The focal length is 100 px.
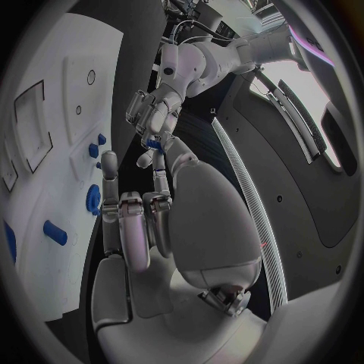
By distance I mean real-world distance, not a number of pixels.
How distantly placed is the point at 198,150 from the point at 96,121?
1.491 metres

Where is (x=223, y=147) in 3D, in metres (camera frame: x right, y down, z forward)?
(0.952, -0.594, 2.030)

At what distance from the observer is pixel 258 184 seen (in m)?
1.206

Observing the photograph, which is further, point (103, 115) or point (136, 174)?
point (136, 174)

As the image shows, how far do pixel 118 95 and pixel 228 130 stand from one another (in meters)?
2.289

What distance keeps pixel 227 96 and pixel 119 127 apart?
2.775 meters

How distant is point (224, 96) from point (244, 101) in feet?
2.473

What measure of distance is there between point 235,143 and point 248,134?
32.7cm

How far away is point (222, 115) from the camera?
2.256 meters

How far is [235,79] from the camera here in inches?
72.08

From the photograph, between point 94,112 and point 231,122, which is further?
point 231,122

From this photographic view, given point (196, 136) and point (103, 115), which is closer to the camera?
point (103, 115)

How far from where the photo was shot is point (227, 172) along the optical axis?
1.554 metres

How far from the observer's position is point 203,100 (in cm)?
225.0

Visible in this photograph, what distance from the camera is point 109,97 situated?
0.181 meters

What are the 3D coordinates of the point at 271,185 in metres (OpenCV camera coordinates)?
(1.201, 0.039, 1.010)

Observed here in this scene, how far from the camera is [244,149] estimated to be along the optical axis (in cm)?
152.9

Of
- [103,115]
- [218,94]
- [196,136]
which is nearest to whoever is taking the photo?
[103,115]

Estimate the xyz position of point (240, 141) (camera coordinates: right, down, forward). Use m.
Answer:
(1.140, -0.607, 1.654)

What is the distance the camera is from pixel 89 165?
0.583 ft

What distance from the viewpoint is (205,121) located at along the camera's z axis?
246.5 cm

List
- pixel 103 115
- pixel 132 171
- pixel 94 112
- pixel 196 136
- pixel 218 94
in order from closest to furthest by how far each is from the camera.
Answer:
1. pixel 94 112
2. pixel 103 115
3. pixel 132 171
4. pixel 196 136
5. pixel 218 94

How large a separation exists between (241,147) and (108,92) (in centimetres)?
195.9
